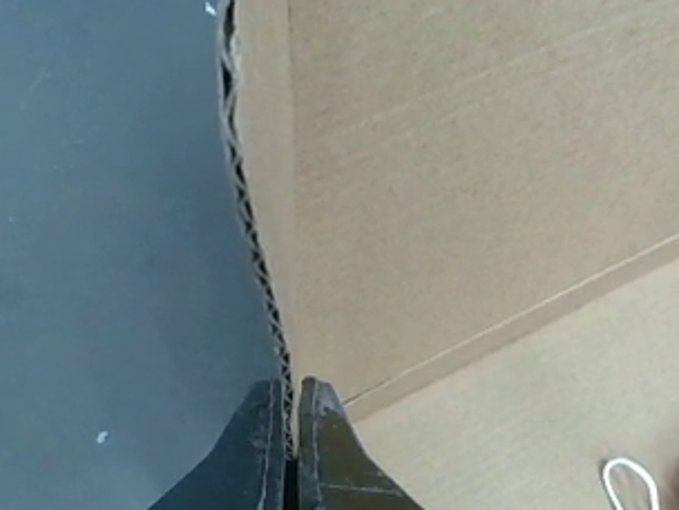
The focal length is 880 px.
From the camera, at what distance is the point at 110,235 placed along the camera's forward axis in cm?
29.0

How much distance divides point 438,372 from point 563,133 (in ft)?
0.400

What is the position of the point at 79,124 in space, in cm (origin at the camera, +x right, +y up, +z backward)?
(-9.0, 4.5, -29.9)

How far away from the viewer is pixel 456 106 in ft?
0.530

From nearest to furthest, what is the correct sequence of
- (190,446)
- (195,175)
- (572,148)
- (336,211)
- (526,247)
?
(336,211)
(572,148)
(526,247)
(190,446)
(195,175)

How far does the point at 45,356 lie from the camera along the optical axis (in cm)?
27.3

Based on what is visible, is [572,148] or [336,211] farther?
[572,148]

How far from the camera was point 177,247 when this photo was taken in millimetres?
294

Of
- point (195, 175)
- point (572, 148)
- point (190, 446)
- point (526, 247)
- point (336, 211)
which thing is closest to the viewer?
point (336, 211)

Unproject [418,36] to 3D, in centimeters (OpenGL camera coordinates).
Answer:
(1.2, 3.4, -14.1)

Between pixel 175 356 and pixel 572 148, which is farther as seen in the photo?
pixel 175 356

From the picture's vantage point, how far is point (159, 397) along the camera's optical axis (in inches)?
10.95

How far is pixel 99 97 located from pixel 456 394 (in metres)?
0.161

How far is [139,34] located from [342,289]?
0.548 feet

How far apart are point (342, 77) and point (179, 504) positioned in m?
0.074

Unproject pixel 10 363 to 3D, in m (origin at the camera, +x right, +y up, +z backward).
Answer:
(-0.105, -0.034, -0.270)

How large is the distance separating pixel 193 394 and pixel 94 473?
3.9cm

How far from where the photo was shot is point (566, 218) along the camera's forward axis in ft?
0.744

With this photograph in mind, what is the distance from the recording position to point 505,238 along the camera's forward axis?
218mm

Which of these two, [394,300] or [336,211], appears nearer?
[336,211]

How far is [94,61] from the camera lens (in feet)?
1.008

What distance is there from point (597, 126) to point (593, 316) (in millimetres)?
139

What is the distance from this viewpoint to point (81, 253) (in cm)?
28.6
